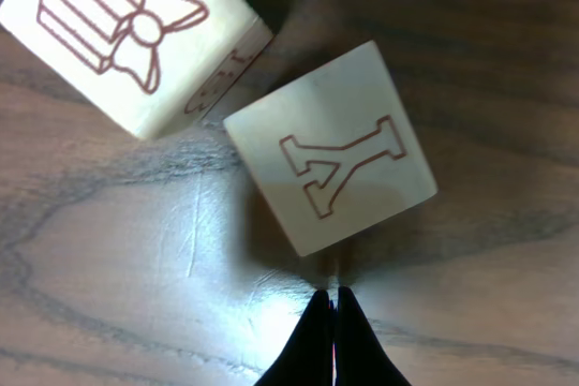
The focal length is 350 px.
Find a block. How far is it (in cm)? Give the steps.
Location: (324, 137)
Opposite edges: (261, 192), (405, 116)
Apparent size = √((405 − 261)² + (192 − 116)²) = 163 px
Real size ≈ 3.4 cm
Depth = focal length × real size / apparent size = 350 × 3.4 / 163 = 7.3 cm
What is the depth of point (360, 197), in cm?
7.4
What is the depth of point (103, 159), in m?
0.091
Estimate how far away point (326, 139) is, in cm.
7.1
